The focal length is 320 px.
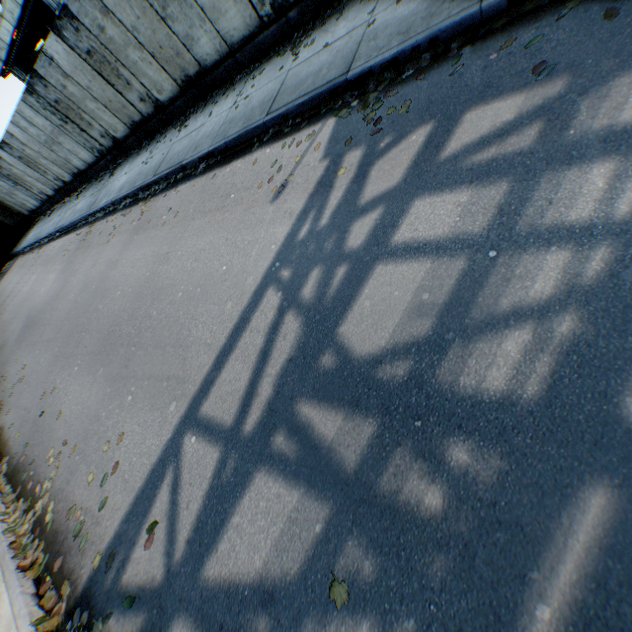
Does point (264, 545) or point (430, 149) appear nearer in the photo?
point (264, 545)

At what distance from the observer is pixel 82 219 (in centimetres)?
1326

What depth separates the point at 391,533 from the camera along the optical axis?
77.3 inches

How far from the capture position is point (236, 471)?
286 cm

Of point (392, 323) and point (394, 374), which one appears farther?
point (392, 323)

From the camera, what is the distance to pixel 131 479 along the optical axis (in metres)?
3.68

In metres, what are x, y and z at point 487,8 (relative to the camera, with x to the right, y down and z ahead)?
(1.95, -3.50, 3.59)

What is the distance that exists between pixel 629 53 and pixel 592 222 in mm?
1647

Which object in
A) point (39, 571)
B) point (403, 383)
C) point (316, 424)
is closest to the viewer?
point (403, 383)

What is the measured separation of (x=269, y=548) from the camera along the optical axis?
2.37m

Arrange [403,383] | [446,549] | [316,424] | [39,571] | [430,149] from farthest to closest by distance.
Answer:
[39,571] > [430,149] > [316,424] > [403,383] > [446,549]

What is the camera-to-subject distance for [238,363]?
352cm

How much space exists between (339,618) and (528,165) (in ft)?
11.5

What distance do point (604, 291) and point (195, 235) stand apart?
228 inches

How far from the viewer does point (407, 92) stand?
4.04m

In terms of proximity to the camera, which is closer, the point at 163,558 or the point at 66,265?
the point at 163,558

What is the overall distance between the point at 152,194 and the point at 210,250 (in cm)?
534

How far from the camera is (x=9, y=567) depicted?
395 cm

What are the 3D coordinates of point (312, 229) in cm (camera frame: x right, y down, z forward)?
(-4, -106, 387)

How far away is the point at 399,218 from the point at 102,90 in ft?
41.3

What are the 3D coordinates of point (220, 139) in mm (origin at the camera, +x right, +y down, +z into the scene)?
(-2100, -3885, 6965)

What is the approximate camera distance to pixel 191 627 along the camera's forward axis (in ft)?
7.99

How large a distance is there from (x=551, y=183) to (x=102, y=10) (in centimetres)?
1138
